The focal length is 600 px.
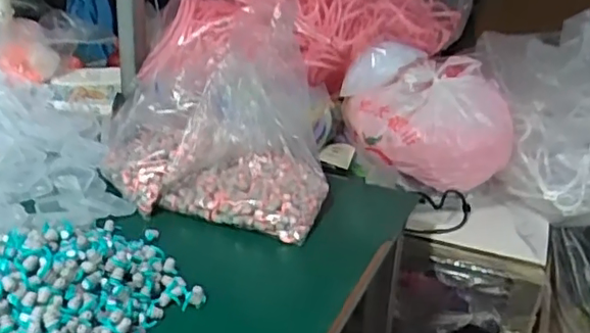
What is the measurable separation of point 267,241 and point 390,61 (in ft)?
1.386

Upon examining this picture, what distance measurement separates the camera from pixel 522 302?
83.5 centimetres

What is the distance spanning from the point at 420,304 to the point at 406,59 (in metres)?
0.388

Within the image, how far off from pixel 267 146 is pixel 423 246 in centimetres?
26.8

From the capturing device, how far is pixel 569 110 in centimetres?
101.4

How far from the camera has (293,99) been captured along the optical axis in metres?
0.825

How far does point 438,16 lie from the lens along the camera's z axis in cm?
107.9

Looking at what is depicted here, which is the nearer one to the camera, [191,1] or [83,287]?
[83,287]

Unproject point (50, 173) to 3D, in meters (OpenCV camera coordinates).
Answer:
(-0.312, 0.008, 0.769)

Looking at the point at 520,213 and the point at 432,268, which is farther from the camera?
the point at 520,213

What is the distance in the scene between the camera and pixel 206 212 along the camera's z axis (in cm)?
70.8

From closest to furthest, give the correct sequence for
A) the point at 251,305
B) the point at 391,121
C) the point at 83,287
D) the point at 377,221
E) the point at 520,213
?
the point at 83,287, the point at 251,305, the point at 377,221, the point at 391,121, the point at 520,213

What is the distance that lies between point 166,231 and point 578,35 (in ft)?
2.209

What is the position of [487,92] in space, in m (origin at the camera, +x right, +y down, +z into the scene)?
(0.290, -0.112, 0.910)

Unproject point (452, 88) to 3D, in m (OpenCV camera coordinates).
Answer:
(0.235, -0.117, 0.900)

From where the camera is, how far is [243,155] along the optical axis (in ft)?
2.508

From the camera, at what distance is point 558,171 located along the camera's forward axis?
93.8 centimetres

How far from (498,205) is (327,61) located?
1.196 feet

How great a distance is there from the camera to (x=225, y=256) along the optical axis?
0.684 metres

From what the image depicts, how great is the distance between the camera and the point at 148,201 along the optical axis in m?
0.715

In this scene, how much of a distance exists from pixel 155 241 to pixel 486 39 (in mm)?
653

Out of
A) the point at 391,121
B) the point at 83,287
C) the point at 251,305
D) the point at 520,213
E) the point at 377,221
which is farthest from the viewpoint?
the point at 520,213
